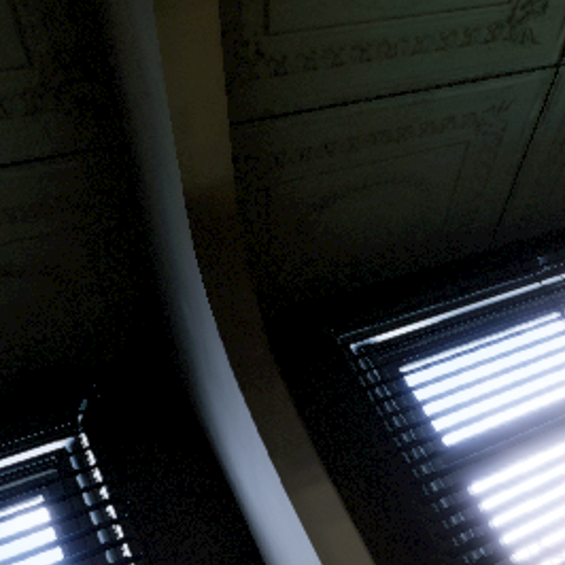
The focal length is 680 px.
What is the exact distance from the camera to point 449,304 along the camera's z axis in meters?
2.76

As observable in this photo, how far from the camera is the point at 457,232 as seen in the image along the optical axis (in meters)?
2.72

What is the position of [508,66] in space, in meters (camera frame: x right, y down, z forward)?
(0.72, -0.65, 2.20)

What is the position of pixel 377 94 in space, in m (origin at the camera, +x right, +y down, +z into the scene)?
(0.29, -0.51, 2.09)

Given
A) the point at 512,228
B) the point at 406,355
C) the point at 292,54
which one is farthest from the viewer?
the point at 512,228

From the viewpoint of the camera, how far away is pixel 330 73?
198 centimetres

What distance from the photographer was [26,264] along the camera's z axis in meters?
2.05

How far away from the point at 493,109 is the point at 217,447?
4.64 feet

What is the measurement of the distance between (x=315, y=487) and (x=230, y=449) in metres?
0.58

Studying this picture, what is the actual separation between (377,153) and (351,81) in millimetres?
287

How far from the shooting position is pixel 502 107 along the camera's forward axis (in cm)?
232

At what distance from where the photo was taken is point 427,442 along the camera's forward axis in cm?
233

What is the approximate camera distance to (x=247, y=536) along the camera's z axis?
2128 mm

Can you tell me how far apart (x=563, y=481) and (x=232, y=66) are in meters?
1.64

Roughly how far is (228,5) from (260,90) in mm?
232

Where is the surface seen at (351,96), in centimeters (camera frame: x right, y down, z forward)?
(22, -50, 206)

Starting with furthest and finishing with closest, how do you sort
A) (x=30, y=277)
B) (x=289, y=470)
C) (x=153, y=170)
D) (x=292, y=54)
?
(x=30, y=277)
(x=292, y=54)
(x=153, y=170)
(x=289, y=470)

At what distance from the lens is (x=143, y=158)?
170 cm

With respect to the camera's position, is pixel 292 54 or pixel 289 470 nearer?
pixel 289 470

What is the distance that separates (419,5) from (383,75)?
0.20 m

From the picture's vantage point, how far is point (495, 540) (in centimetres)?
214

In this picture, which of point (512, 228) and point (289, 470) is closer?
point (289, 470)
